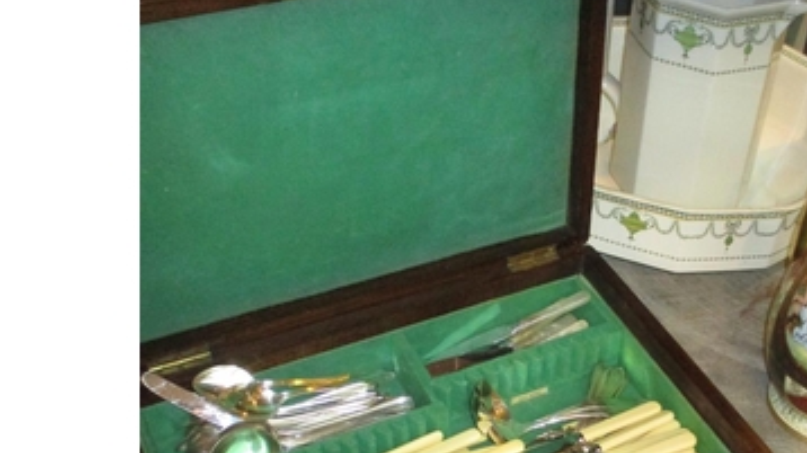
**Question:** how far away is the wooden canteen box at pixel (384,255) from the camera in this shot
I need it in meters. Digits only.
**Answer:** 1.20

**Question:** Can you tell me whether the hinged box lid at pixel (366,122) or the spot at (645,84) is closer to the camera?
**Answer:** hinged box lid at pixel (366,122)

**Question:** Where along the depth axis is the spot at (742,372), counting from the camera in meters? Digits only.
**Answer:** 1.30

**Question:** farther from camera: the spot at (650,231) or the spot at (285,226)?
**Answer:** spot at (650,231)

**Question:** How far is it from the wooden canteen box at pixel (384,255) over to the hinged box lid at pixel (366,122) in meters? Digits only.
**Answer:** 0.13

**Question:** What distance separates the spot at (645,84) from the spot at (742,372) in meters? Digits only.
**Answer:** 0.27

